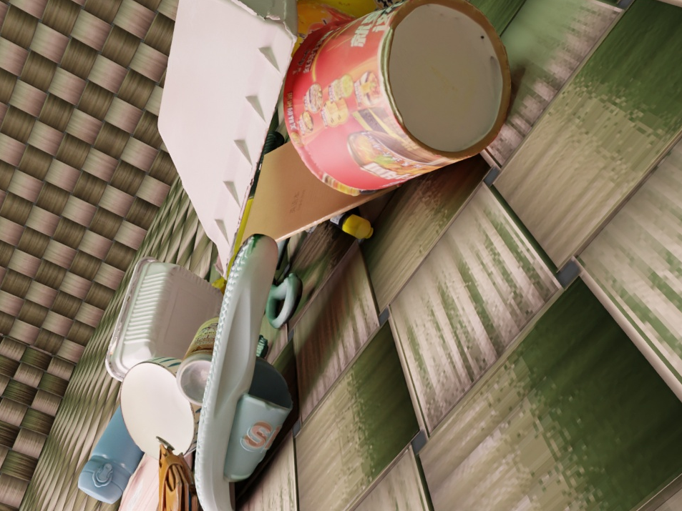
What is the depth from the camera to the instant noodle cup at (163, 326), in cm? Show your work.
Edge pixels: (161, 262), (121, 381)
Real size parallel to the image plane ≈ 16.1 cm
Size in pixels = √((161 - 121)² + (381 - 262)²) = 126 px
Focal length ≈ 660 px
Depth = focal length × real size / size in pixels = 660 × 16.1 / 126 = 84.3 cm
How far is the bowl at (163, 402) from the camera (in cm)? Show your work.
Edge pixels: (157, 359), (157, 458)
Real size parallel to the image plane ≈ 11.4 cm
Size in pixels = 458 - 359 = 99 px
Depth = focal length × real size / size in pixels = 660 × 11.4 / 99 = 76.0 cm
